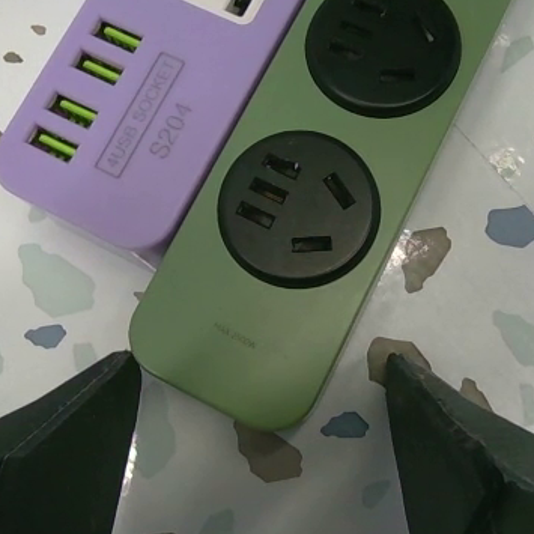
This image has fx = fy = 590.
Which sideways direction, as seen in the image, moves the gripper away from the purple power strip at (128, 184)?
right

The green power strip at (245, 316) is the destination. Which way should the purple power strip at (128, 184) be pushed: left or right?
right

For the purple power strip at (128, 184) to end up at the plug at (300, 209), does it shift right or left?
right

in the photo, does the purple power strip at (128, 184) have to go down or up to get to the green power strip at (245, 316)?
down

Up or down in the image: which way must the green power strip at (245, 316) move to reach the plug?
up

